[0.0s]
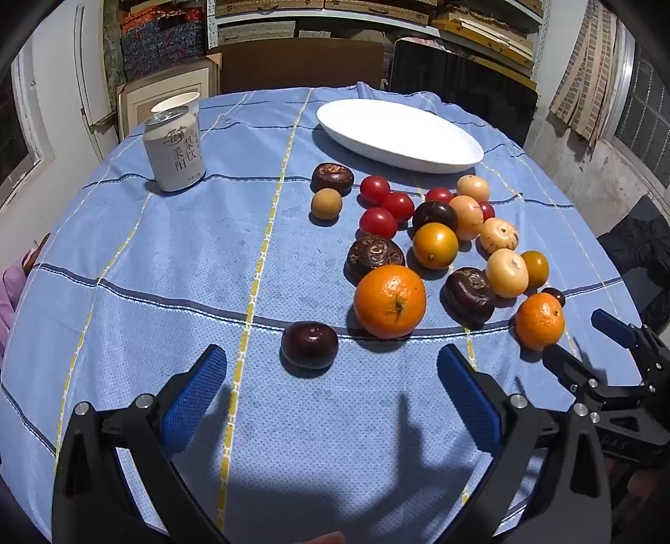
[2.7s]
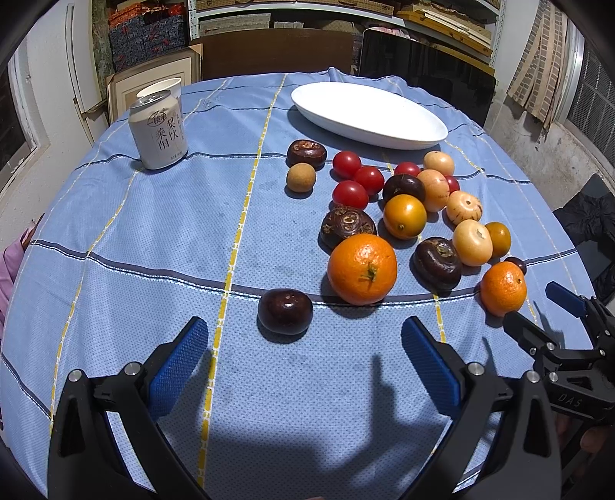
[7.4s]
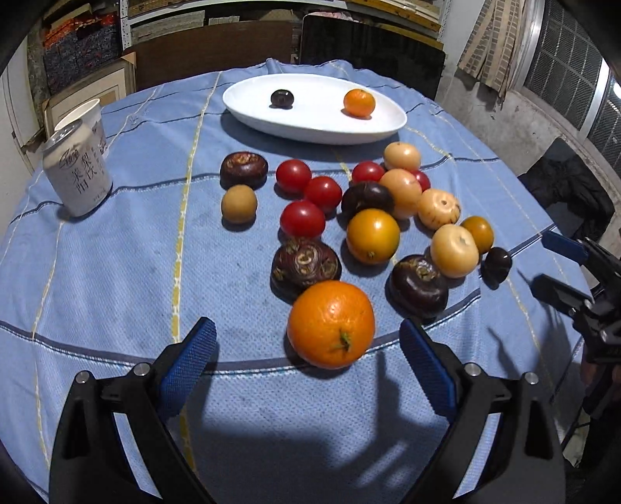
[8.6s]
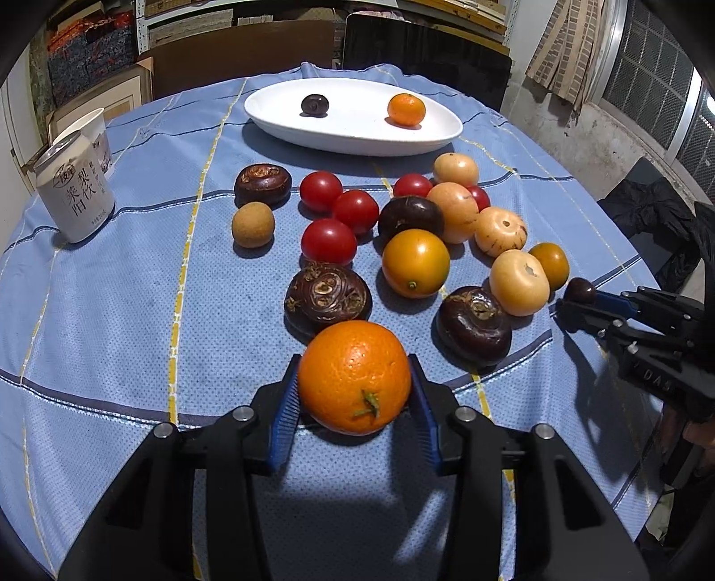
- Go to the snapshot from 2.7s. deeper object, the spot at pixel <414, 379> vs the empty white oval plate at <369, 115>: The empty white oval plate at <369, 115>
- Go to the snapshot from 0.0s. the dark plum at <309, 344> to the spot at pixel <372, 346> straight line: 2 in
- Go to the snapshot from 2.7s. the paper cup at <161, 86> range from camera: 10 in
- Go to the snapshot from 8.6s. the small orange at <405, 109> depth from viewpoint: 11 in
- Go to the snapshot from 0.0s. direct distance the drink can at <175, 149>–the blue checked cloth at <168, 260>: 5 in
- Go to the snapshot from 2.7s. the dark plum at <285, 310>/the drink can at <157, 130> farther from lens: The drink can
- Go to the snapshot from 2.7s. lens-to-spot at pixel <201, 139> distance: 11 in
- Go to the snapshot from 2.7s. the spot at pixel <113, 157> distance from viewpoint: 10 in
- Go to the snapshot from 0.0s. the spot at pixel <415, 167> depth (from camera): 11 in
